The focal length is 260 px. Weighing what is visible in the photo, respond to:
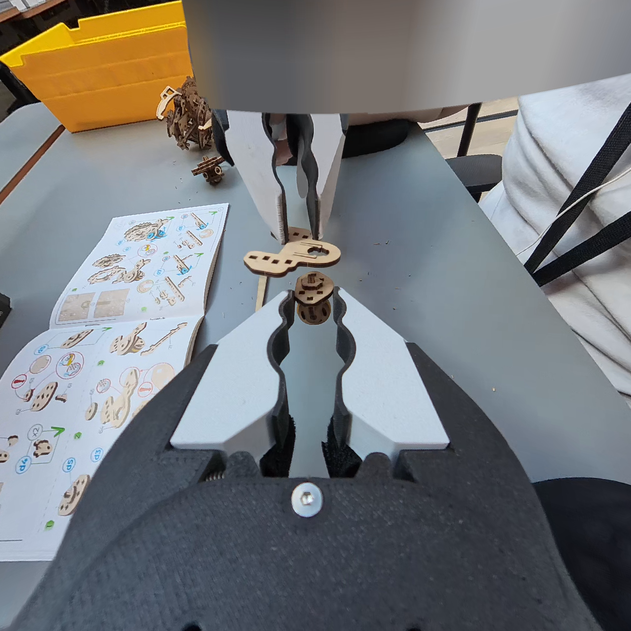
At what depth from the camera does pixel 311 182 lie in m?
0.155

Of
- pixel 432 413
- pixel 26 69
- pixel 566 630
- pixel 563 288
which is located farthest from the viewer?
pixel 26 69

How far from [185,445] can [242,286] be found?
0.186m

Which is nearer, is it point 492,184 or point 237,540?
point 237,540

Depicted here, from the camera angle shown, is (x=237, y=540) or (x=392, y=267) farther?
(x=392, y=267)

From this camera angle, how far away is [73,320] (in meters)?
0.232

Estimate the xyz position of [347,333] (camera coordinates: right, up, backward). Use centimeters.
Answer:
(1.2, -0.7, -10.0)

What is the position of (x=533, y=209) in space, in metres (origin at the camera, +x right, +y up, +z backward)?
(0.202, 0.098, -0.245)

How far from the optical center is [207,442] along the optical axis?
64mm

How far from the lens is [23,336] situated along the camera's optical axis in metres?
0.233

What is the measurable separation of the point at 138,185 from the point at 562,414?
0.483 metres

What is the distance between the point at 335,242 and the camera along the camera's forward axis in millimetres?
254

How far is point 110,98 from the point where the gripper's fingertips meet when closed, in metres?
0.548

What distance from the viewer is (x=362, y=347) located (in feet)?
0.304

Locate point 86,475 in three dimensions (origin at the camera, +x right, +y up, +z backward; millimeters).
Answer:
(-140, -98, -162)

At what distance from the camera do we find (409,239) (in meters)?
0.245

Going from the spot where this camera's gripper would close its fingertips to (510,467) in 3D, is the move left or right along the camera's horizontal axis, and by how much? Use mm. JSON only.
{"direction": "right", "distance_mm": 44}

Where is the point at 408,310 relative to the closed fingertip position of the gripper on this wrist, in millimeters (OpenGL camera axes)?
(72, -11, -52)

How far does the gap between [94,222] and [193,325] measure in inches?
8.99

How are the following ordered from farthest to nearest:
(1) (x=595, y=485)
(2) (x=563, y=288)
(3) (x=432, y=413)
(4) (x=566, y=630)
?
(2) (x=563, y=288) > (1) (x=595, y=485) > (3) (x=432, y=413) > (4) (x=566, y=630)

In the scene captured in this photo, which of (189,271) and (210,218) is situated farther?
(210,218)

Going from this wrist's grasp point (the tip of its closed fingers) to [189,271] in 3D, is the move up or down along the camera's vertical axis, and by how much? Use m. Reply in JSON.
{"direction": "up", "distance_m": 0.026}

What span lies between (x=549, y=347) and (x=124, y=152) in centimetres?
57.2

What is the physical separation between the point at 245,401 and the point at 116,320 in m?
0.218

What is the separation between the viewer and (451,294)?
0.208m

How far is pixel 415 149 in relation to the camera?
323 millimetres

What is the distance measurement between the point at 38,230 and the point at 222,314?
11.47 inches
